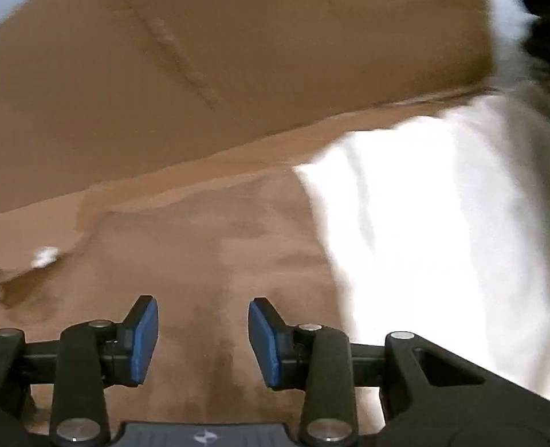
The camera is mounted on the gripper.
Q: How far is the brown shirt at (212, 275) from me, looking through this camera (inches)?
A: 11.1 in.
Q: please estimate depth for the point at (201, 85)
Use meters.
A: 0.334 m.
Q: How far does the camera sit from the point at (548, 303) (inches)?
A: 7.4 in.
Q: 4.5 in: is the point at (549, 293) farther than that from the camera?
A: Yes.
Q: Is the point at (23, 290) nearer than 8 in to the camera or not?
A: No.
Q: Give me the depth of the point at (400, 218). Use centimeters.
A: 24.8 cm.
